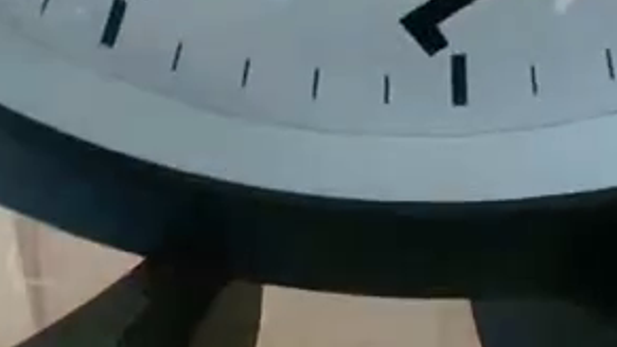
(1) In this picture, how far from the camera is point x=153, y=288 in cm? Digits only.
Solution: 7.2
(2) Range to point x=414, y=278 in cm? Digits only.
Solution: 7.9
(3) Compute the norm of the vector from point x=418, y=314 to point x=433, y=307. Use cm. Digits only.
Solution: 0.3
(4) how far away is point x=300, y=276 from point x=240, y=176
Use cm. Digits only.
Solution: 1.3
